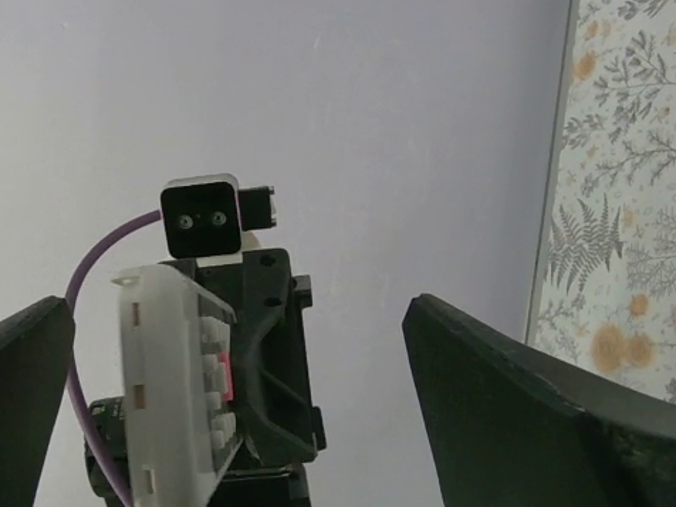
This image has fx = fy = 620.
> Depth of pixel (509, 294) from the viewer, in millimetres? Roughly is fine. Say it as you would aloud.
Eight hundred thirty millimetres
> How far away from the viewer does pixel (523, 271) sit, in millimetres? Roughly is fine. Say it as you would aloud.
Eight hundred thirty-three millimetres
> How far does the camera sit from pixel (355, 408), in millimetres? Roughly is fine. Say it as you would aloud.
Seven hundred ninety-four millimetres
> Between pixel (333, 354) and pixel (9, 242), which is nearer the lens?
Pixel (9, 242)
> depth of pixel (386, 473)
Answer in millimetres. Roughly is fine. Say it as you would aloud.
Eight hundred nine millimetres
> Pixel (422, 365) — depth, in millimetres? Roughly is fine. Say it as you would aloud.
One hundred forty-three millimetres
